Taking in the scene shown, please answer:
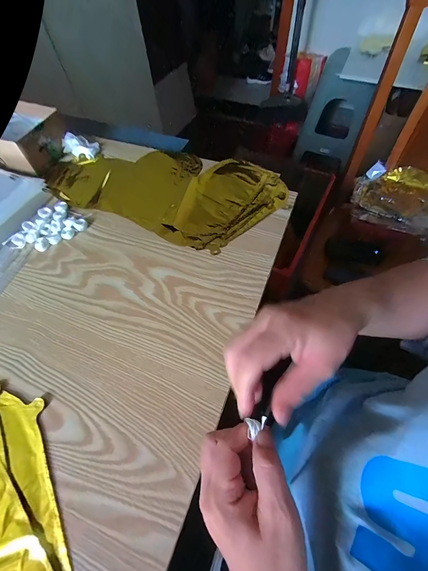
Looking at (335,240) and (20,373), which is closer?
(20,373)

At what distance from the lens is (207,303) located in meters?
0.35

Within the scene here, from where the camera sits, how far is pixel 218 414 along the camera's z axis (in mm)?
283

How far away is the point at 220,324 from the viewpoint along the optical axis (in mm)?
337

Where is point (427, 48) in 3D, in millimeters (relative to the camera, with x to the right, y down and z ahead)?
(1182, -1309, 1412)

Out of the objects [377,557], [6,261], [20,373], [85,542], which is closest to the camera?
[377,557]

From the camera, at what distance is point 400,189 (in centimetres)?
81.0

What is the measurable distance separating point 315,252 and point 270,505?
78.6 centimetres

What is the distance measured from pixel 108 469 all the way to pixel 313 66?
7.039ft

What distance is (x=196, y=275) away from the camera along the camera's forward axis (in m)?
0.38

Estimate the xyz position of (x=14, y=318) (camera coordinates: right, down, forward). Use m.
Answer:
(-0.283, 0.047, 0.361)

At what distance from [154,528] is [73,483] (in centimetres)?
9.3

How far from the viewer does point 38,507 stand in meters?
0.25

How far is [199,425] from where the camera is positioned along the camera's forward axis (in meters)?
0.28

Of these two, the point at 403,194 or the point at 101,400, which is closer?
the point at 101,400

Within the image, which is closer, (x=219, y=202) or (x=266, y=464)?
(x=266, y=464)

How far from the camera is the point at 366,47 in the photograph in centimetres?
146.2

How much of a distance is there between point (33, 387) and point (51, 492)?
0.372ft

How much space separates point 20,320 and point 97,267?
12.4 cm

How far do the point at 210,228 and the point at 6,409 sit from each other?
358mm

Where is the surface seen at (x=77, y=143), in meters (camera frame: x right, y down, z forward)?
(-0.289, -0.301, 0.542)

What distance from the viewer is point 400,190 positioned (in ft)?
2.67

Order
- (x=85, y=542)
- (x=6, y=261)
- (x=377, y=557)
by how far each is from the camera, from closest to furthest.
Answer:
1. (x=377, y=557)
2. (x=85, y=542)
3. (x=6, y=261)
